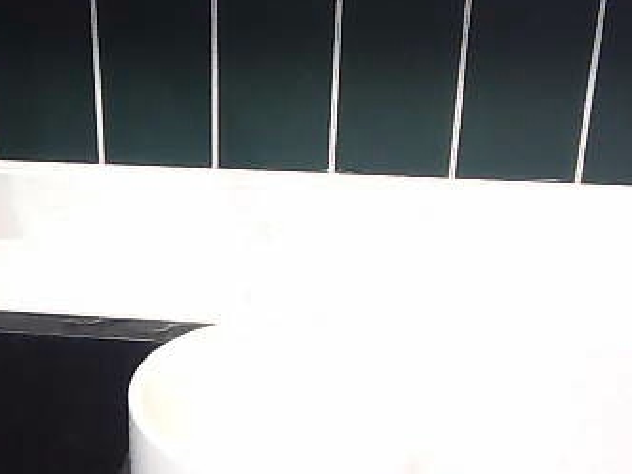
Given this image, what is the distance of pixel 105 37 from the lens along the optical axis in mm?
545

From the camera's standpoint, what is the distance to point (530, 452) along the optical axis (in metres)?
0.387

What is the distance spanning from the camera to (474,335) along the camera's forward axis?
1.601 feet

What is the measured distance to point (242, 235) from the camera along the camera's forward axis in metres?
0.574

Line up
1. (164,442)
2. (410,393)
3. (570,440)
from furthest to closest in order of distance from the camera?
(570,440) > (410,393) > (164,442)

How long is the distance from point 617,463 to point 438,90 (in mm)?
257

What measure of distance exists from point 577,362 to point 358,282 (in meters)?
0.140

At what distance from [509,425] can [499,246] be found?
7.26 inches

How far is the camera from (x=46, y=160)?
57.5 cm

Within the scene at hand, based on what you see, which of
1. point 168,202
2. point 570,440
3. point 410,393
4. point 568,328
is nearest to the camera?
point 410,393

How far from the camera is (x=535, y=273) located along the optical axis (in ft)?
1.882

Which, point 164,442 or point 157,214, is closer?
point 164,442

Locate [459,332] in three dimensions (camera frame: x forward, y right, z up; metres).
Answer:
(0.492, 0.079, -0.053)

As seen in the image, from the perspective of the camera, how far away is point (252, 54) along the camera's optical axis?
1.793 feet

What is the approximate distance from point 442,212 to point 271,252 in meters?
0.114

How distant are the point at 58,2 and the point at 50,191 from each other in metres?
0.124

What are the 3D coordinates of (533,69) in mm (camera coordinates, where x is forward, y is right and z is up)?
(545, 133, 103)

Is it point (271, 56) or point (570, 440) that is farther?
point (271, 56)

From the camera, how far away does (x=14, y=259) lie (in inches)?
21.91

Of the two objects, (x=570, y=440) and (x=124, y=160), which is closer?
(x=570, y=440)

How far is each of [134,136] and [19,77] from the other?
0.085 metres

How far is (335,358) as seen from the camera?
0.281m

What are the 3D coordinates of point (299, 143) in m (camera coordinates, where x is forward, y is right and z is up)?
(0.567, -0.011, 0.061)
